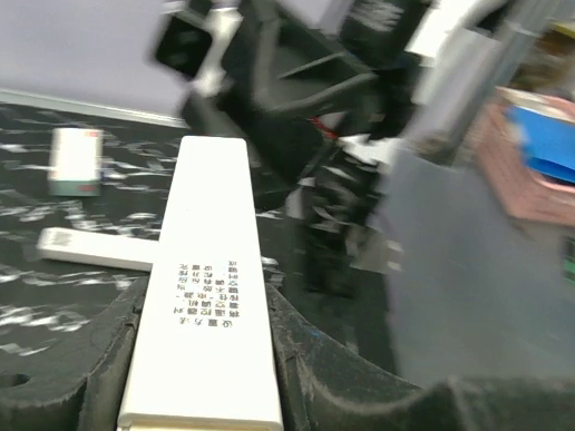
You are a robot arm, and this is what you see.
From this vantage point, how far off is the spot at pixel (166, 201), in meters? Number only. 0.677
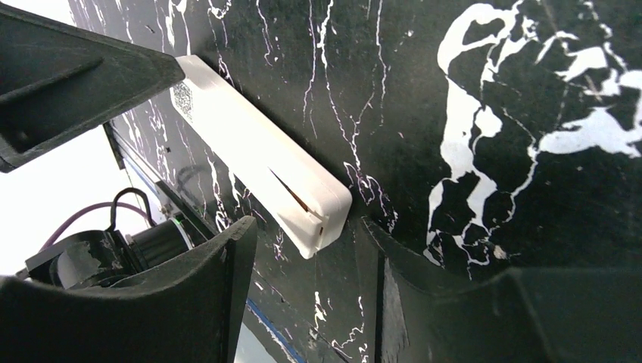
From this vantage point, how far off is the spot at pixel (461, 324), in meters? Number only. 0.047
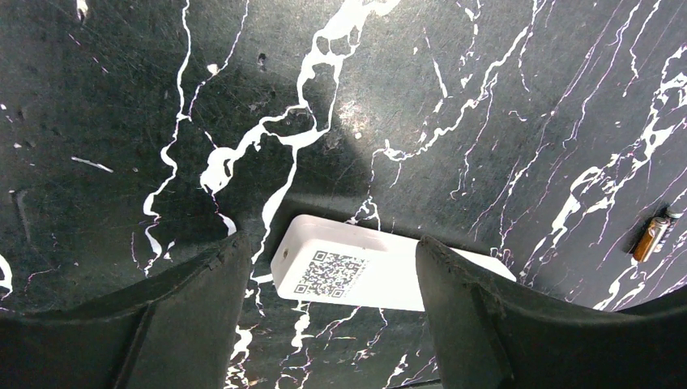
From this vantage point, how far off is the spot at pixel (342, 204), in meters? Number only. 0.164
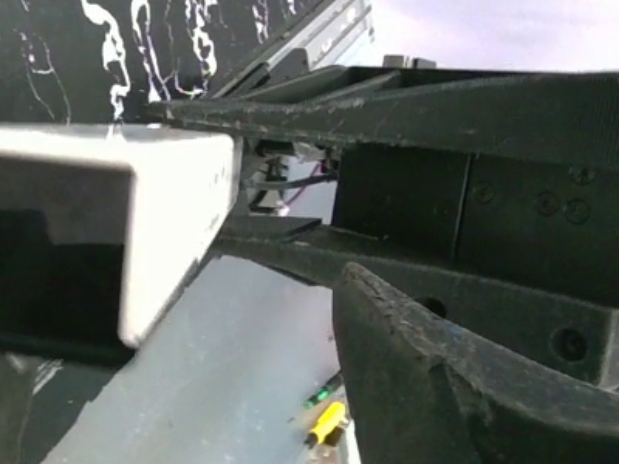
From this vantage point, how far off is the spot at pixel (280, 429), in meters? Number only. 0.785
